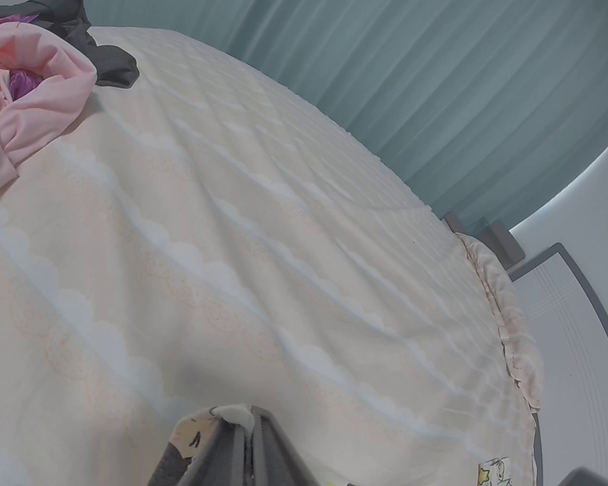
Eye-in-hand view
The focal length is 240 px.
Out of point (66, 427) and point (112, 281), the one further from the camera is point (112, 281).
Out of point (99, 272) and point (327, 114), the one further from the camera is point (327, 114).
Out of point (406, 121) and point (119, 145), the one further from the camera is point (406, 121).
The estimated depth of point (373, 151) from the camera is 123.0 centimeters.
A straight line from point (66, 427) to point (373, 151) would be 137.9 centimeters long.
